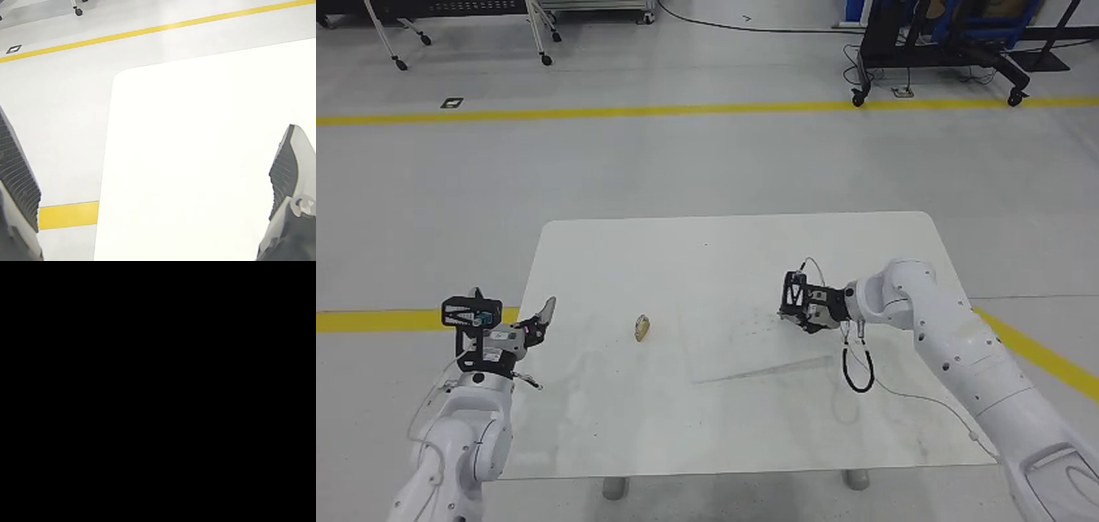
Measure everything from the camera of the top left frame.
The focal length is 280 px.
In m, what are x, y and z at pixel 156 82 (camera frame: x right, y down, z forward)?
(-0.003, -0.079, 0.458)

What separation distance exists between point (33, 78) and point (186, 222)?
76.75 inches

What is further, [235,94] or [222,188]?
[235,94]

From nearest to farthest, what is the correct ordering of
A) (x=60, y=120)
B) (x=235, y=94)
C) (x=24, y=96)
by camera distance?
(x=235, y=94), (x=60, y=120), (x=24, y=96)

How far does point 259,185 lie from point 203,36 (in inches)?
71.10

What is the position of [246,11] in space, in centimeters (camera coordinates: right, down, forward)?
(67.7, -91.3, 207.8)

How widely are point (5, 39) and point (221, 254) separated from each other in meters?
2.875

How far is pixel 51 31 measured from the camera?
2.435 meters

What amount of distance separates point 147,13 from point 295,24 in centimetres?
117.8

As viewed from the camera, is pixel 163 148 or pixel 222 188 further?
pixel 163 148

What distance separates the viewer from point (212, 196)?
12.35 inches

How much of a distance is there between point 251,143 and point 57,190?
1.102 metres

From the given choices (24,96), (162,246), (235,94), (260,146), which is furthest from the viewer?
(24,96)

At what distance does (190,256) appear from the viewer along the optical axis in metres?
0.278

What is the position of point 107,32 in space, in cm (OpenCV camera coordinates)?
(-42.2, -80.8, 223.9)

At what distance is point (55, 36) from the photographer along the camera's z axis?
92.89 inches

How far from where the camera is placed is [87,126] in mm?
1514

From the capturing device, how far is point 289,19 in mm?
1900

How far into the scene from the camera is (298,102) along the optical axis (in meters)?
0.382

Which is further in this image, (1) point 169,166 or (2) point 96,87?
(2) point 96,87

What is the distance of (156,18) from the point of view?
88.29 inches

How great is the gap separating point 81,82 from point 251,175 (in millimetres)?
1644

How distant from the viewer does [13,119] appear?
1.666 m
